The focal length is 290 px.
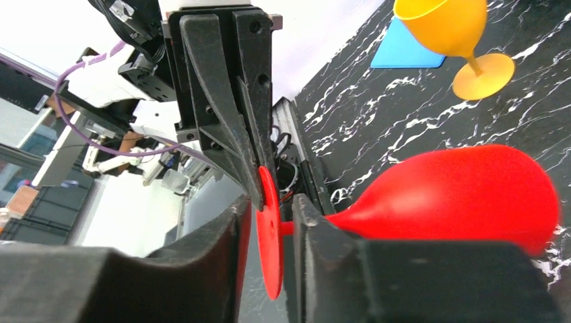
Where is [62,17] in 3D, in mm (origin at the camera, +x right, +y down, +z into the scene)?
(-488, -322, 630)

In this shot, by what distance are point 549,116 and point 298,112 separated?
1.648 feet

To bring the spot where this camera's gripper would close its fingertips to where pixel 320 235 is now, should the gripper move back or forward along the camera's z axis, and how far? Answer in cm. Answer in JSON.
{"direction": "back", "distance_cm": 6.1}

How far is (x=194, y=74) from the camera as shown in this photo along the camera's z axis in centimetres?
19.1

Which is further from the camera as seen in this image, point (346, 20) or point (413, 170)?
point (346, 20)

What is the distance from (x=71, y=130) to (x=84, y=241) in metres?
1.705

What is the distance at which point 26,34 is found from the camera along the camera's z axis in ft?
2.106

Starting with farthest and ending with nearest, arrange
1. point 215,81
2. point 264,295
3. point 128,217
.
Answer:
1. point 128,217
2. point 264,295
3. point 215,81

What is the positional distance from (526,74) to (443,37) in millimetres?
132

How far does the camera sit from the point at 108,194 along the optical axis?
95.87 inches

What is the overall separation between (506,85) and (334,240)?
414 millimetres

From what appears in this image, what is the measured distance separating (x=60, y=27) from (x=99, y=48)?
0.265ft

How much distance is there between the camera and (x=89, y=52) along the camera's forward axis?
469 millimetres

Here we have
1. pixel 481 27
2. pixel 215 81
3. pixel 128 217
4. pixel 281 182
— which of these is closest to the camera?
pixel 215 81

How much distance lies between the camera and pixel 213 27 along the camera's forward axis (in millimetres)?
171

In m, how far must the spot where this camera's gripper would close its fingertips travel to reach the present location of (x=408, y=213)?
0.078

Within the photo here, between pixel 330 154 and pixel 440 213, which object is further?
pixel 330 154

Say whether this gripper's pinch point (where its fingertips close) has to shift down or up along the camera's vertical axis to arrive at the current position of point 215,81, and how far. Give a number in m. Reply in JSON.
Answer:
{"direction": "up", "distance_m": 0.068}

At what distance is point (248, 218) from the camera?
132mm

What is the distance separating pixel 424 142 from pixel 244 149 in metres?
0.338

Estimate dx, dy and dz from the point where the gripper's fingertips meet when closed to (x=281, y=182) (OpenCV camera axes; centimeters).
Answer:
(-0.1, 1.8, 44.8)

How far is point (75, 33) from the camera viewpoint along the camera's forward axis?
655 millimetres

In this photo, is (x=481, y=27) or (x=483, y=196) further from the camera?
(x=481, y=27)

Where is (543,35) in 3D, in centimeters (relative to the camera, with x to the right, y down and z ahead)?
(32.5, -16.3, 36.5)

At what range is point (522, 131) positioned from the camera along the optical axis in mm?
335

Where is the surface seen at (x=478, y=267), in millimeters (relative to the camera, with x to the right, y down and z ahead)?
(21, 11, 32)

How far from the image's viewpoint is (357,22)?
2.323ft
